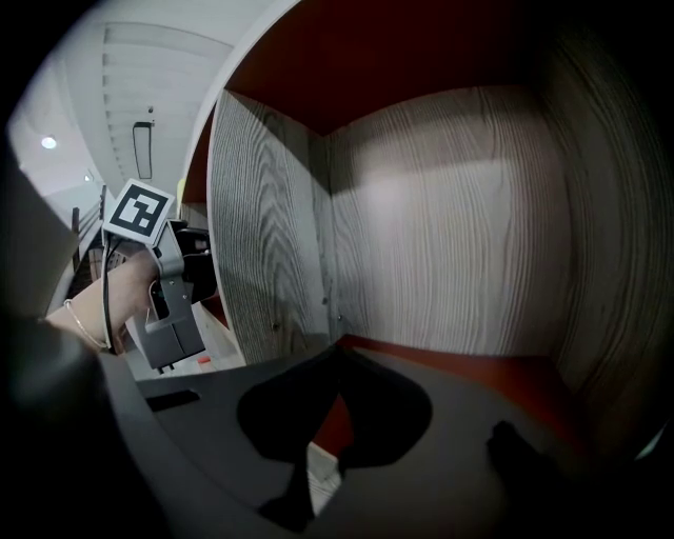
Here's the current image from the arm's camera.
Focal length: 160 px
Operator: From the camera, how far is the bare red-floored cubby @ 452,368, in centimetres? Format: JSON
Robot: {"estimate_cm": 12.7}
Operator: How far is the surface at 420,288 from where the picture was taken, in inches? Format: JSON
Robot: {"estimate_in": 5.7}
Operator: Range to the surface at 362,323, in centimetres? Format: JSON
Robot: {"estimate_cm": 18.9}
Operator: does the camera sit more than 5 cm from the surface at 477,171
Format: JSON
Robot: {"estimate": true}
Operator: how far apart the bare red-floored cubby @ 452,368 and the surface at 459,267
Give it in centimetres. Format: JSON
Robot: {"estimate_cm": 10.3}
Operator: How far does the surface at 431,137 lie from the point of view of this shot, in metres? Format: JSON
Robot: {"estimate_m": 0.110}
